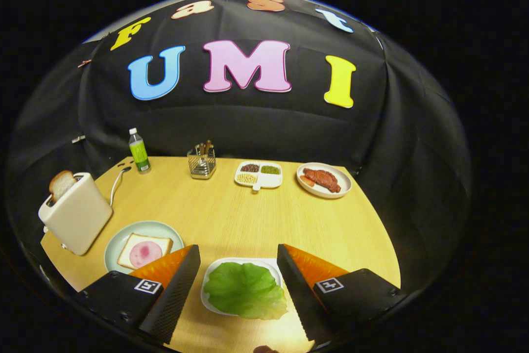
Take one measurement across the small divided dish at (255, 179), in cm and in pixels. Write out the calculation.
Physical size ≈ 16.0 cm
Opposite edges: (234, 175), (282, 175)
Size in pixels = 282 - 234 = 48 px
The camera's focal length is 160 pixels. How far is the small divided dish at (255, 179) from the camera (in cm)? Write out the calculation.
Depth = focal length × physical size / size in pixels = 160 × 16.0 / 48 = 53.3 cm
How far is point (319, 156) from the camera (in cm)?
70.2
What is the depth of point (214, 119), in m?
0.647
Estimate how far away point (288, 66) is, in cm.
45.5
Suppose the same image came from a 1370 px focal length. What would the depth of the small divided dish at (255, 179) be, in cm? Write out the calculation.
Depth = focal length × physical size / size in pixels = 1370 × 16.0 / 48 = 456.7 cm
